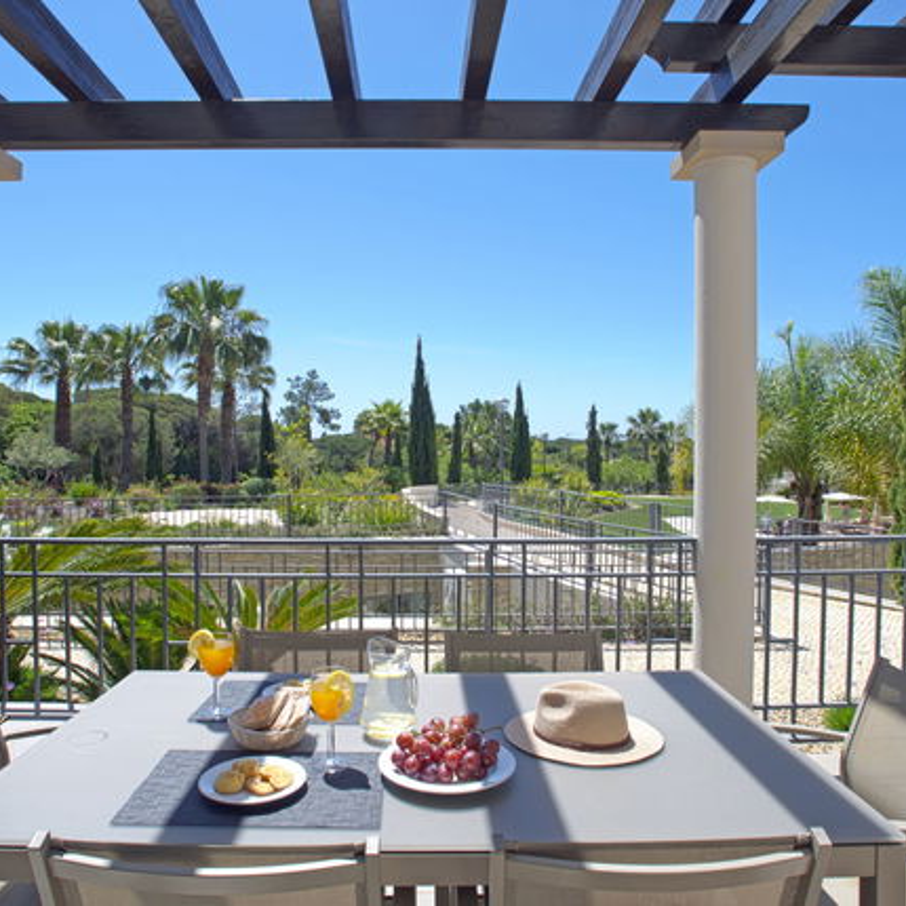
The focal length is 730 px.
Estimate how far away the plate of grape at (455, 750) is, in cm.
130.2
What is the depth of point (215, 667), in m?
1.628
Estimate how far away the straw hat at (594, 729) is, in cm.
145.3
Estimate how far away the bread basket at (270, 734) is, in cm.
146.2
